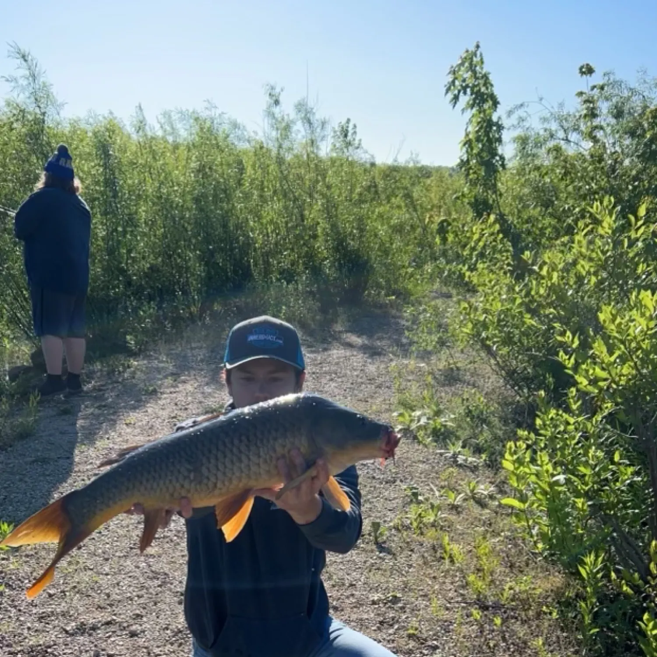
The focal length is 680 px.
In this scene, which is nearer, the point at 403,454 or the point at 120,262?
the point at 403,454

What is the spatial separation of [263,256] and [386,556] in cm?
650

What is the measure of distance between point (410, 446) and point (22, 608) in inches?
107

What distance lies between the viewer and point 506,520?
12.3 feet

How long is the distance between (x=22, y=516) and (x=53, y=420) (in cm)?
172

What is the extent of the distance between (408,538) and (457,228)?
3.38m

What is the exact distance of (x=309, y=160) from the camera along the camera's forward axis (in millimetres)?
10039

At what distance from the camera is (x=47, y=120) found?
7223 mm

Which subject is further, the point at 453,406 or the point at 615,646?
the point at 453,406

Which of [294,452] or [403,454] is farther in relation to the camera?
[403,454]

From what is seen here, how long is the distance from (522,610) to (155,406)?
376cm

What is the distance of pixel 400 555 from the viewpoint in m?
3.55

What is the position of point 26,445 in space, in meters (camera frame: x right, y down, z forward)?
(-2.23, 0.86, 5.01)

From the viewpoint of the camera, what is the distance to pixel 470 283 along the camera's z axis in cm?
622

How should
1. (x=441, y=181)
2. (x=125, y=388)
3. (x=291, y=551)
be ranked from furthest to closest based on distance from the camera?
1. (x=441, y=181)
2. (x=125, y=388)
3. (x=291, y=551)

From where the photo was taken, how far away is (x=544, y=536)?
2518 mm

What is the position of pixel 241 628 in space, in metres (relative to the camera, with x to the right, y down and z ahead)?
(-0.26, 0.89, 2.01)

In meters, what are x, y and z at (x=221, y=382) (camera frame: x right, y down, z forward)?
(-1.02, 0.51, 6.48)

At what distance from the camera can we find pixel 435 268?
783cm

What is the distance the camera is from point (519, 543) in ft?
11.6

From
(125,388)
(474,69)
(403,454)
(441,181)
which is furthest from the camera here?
(441,181)

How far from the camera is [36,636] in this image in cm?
296

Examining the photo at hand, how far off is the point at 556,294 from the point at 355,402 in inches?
99.9
